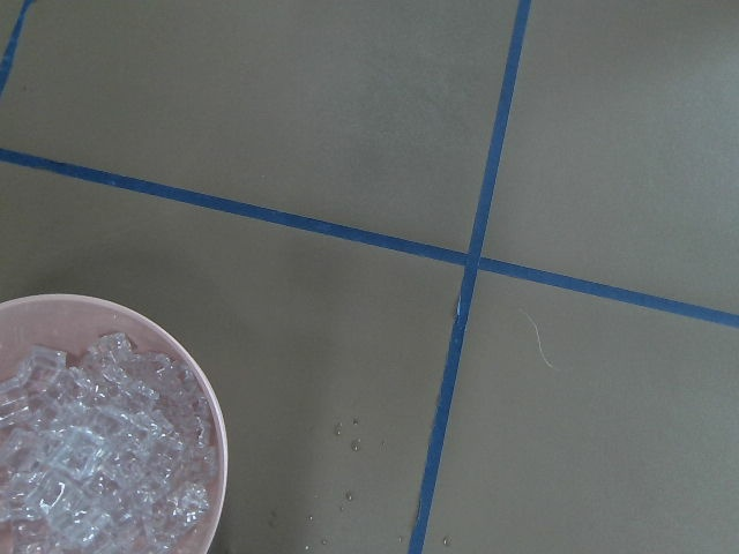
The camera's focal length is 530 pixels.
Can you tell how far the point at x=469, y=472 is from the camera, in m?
0.40 m
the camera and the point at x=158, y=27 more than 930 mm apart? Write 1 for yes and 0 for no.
0
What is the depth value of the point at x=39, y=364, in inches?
14 in
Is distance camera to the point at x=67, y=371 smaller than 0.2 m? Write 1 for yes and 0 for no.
0
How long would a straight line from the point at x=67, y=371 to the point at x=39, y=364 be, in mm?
19 mm
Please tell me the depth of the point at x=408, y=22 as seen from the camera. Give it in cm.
45 cm
